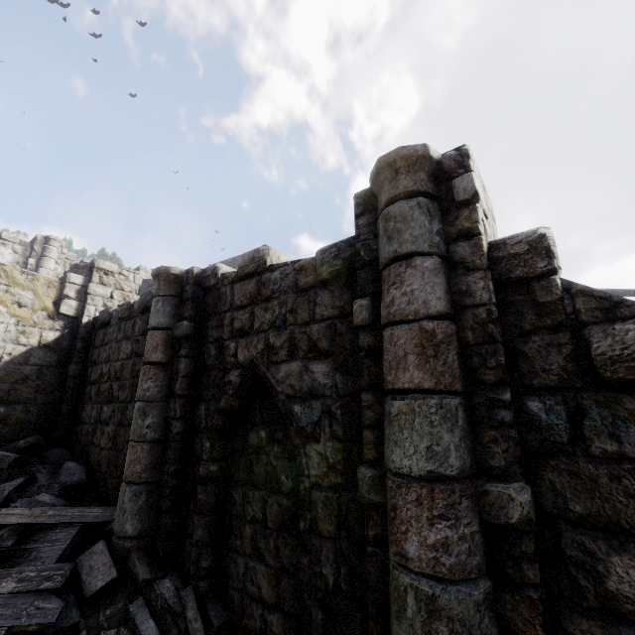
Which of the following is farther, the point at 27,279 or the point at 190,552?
the point at 27,279

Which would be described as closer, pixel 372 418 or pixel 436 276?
pixel 436 276

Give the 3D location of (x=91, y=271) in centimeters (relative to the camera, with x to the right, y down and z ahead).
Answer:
(-657, -134, 923)

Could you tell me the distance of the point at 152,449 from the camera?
5.02m

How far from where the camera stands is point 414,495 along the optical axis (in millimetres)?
2369

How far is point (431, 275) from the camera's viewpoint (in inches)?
111

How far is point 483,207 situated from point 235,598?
560 cm

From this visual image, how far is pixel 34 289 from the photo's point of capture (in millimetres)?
8305

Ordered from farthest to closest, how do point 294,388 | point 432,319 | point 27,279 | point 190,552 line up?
point 27,279 > point 190,552 > point 294,388 > point 432,319

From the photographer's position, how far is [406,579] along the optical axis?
7.48 feet

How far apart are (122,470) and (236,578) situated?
132 inches

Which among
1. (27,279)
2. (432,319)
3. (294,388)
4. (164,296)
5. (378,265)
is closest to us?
(432,319)

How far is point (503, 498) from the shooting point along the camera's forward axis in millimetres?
2275

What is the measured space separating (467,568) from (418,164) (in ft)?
11.0

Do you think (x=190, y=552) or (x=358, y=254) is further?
(x=190, y=552)

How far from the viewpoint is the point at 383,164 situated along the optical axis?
127 inches

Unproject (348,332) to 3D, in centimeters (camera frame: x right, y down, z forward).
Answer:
(37, 18, 373)

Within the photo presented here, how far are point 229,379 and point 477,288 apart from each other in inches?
143

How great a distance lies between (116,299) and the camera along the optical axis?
31.4 ft

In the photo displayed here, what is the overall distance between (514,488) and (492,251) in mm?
1952

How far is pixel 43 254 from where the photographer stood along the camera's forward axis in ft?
52.0

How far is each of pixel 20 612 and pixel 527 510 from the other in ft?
17.9

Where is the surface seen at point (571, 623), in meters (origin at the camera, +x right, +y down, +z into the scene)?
(1.71, 2.07, 2.14)
